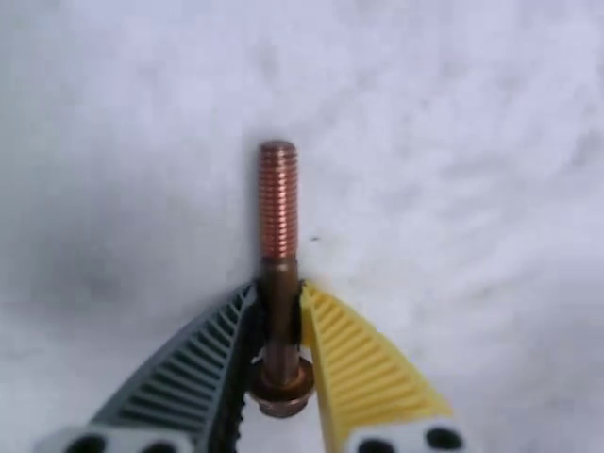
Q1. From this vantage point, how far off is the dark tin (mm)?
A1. No dark tin visible

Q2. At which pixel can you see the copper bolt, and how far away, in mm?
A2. (278,216), 110 millimeters

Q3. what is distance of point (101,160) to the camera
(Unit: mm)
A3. 102 millimeters

